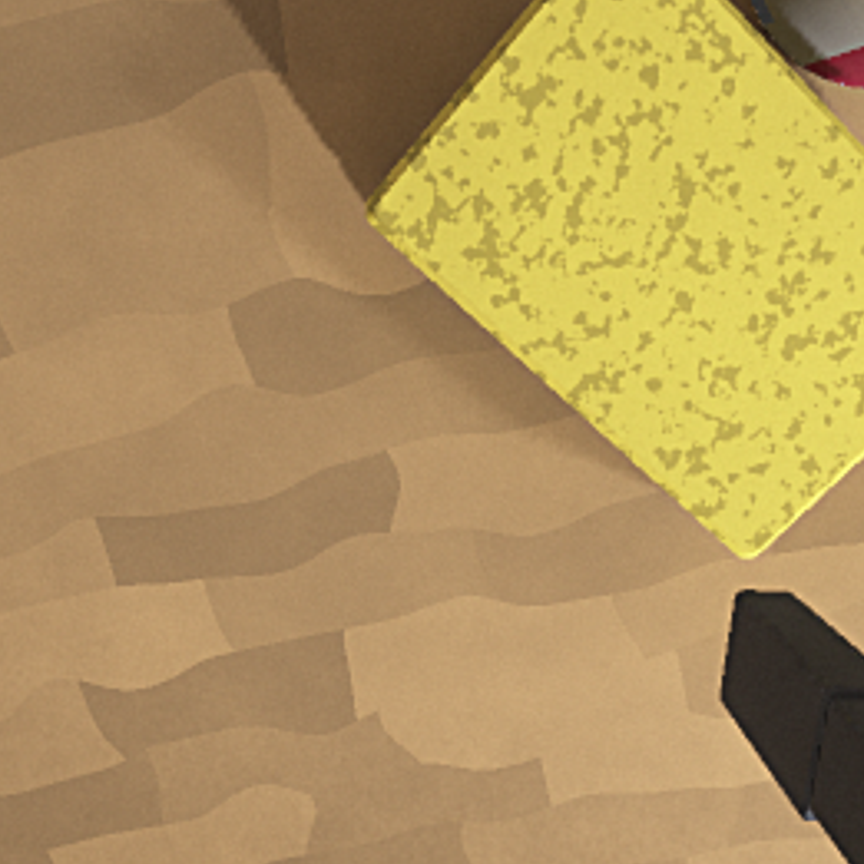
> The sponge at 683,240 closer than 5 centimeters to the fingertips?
no
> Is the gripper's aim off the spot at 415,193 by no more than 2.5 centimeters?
no
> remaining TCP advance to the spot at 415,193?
65 millimeters from the fingertips.
